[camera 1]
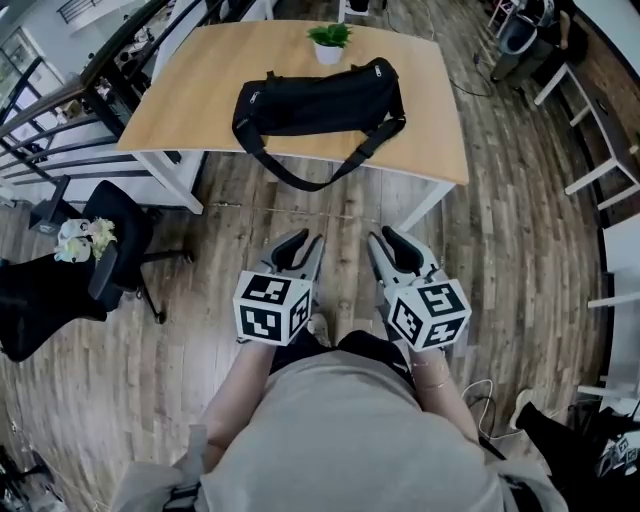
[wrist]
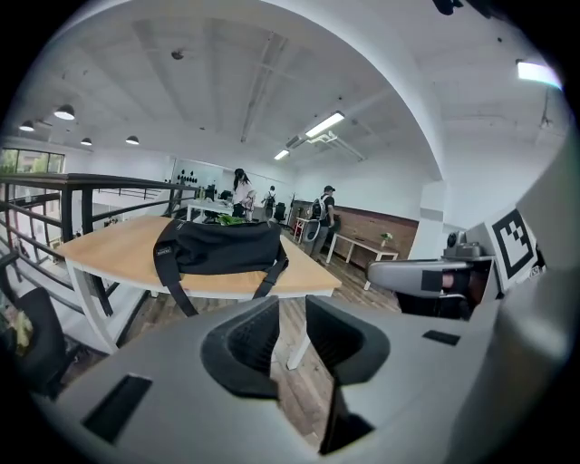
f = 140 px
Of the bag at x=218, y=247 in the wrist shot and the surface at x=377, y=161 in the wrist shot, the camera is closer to the bag at x=218, y=247 in the wrist shot.
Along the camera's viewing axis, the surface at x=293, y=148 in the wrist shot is 3.67 m out.
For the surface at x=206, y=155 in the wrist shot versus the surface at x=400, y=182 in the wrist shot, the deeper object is the surface at x=206, y=155 in the wrist shot.
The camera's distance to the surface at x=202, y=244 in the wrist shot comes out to 0.38 m.
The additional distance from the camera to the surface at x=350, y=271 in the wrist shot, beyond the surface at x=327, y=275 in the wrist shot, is 2.15 m.
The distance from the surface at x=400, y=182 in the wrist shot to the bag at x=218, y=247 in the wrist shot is 3.29 m.
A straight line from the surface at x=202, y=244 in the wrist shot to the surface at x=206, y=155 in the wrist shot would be 6.31 m long.
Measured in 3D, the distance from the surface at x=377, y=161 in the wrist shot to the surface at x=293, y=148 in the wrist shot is 2.34 m.
